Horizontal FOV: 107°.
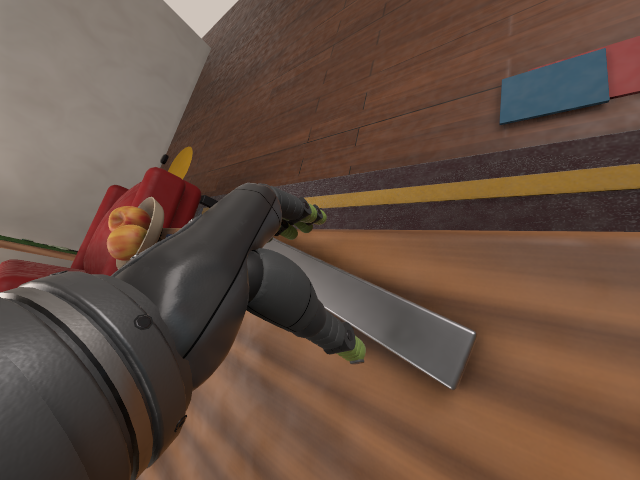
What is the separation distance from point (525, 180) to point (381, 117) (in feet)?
2.603

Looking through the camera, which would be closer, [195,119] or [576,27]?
[576,27]

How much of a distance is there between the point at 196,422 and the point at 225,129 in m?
2.891

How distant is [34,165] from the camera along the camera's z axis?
2.706 meters

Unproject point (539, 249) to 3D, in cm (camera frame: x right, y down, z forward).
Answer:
(14.3, 0.6, 15.3)

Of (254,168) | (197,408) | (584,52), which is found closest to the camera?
(197,408)

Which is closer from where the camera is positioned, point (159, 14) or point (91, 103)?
point (91, 103)

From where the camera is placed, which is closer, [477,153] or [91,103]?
[477,153]

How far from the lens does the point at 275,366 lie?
0.801ft

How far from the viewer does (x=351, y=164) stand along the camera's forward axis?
134.1 cm

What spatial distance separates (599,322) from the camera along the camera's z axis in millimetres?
128

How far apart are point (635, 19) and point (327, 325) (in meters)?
1.486

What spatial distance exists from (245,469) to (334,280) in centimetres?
20.3

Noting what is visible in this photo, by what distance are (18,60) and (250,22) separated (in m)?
2.705

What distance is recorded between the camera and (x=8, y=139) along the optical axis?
8.394 feet

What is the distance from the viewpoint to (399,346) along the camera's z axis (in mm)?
168

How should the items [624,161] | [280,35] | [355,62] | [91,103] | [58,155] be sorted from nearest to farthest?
1. [624,161]
2. [355,62]
3. [280,35]
4. [58,155]
5. [91,103]

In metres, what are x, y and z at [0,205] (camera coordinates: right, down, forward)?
(-3.449, -0.372, 2.533)

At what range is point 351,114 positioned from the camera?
4.844ft

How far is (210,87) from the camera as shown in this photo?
348.4 centimetres

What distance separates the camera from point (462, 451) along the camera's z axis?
143mm

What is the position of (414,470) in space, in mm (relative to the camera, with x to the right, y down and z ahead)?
(62, 151, 154)

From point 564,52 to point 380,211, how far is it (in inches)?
34.97
